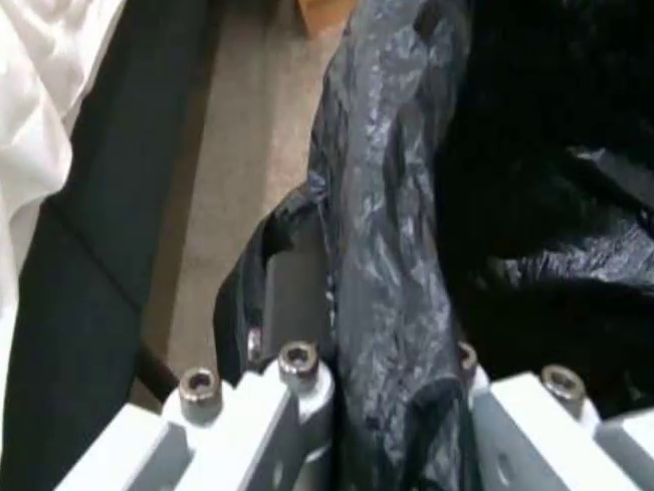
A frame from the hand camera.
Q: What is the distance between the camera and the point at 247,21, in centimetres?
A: about 111.6 centimetres
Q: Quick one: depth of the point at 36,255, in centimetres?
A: about 32.9 centimetres
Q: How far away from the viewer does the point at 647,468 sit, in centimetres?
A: about 7.8 centimetres
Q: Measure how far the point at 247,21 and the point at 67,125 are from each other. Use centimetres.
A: about 80.5 centimetres
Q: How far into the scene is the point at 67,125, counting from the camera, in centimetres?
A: about 37.6 centimetres
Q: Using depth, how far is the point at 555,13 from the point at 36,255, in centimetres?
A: about 32.8 centimetres
